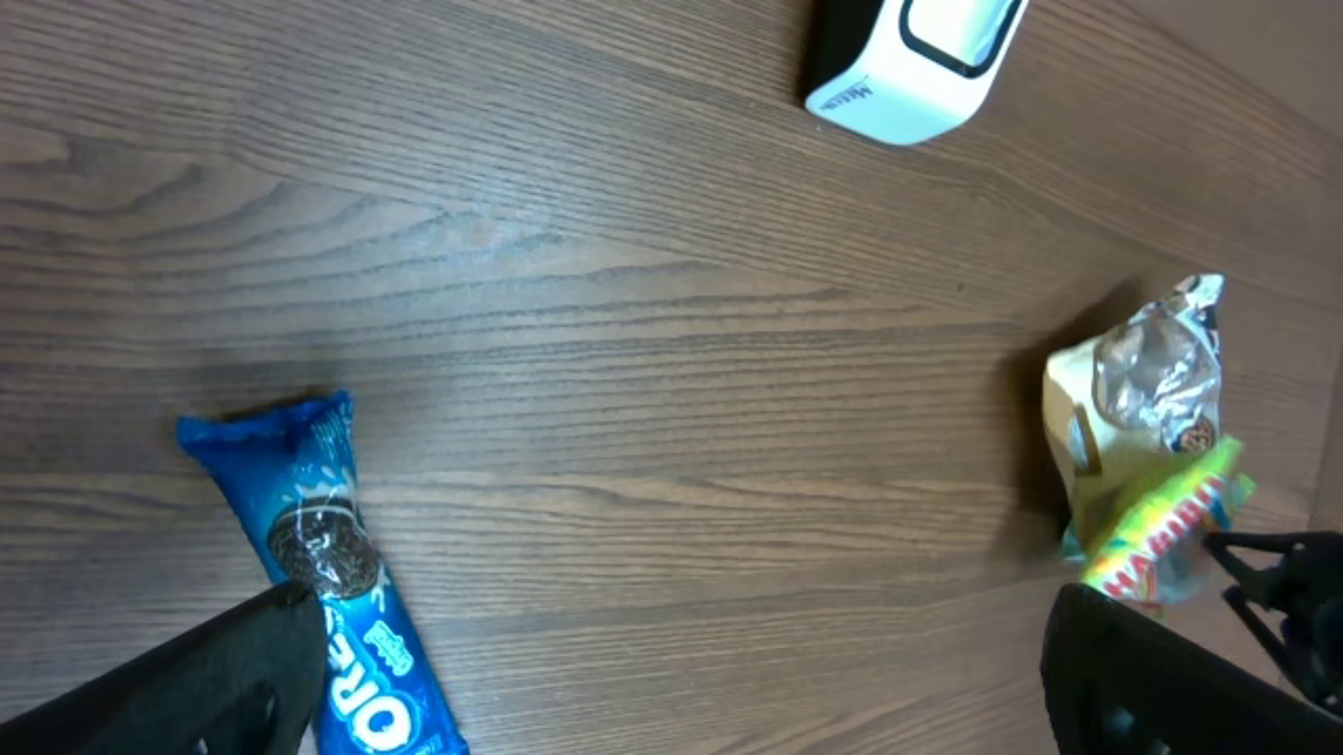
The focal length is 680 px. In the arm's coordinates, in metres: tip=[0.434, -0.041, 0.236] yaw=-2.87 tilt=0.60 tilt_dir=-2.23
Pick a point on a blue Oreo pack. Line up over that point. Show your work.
Blue Oreo pack: pixel (278, 458)
Where the gripper would land: (409, 399)
Error right in the image ≈ -0.052 m
Error up in the image ≈ -0.017 m
Image right, in the arm's axes = (cos(yaw), sin(yaw)) = (cos(-2.87), sin(-2.87)) = (-0.963, -0.268)
Image up, in the arm's axes = (-sin(yaw), cos(yaw)) = (0.268, -0.963)
Move = error right × image right + error up × image up = -0.052 × (-0.963, -0.268) + (-0.017) × (0.268, -0.963) = (0.046, 0.030) m
Target = tip + move = (0.434, -0.041) + (0.046, 0.030) = (0.480, -0.011) m
Length of the move = √(0.046² + 0.030²) = 0.055 m
Lined up before moving (within 0.02 m)? 0.055 ≥ 0.02, so no
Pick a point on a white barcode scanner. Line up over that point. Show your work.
White barcode scanner: pixel (907, 53)
Where the gripper would land: (409, 399)
Error right in the image ≈ 0.230 m
Error up in the image ≈ 0.171 m
Image right, in the arm's axes = (cos(yaw), sin(yaw)) = (cos(-2.87), sin(-2.87)) = (-0.963, -0.268)
Image up, in the arm's axes = (-sin(yaw), cos(yaw)) = (0.268, -0.963)
Move = error right × image right + error up × image up = 0.230 × (-0.963, -0.268) + 0.171 × (0.268, -0.963) = (-0.176, -0.226) m
Target = tip + move = (0.434, -0.041) + (-0.176, -0.226) = (0.258, -0.267) m
Length of the move = √((-0.176)² + (-0.226)²) = 0.286 m
Lined up before moving (within 0.02 m)? 0.286 ≥ 0.02, so no
